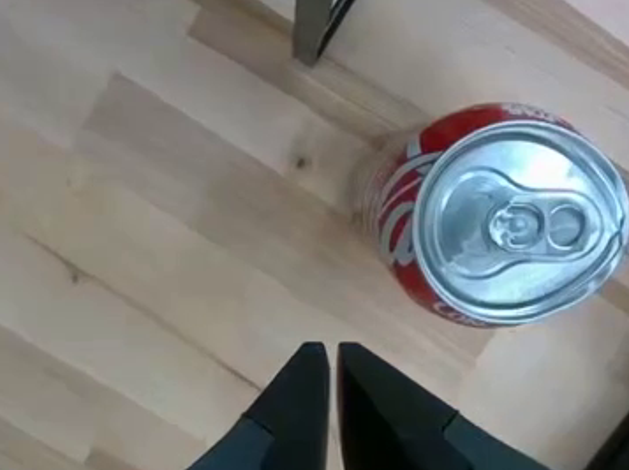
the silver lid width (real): 0.053m
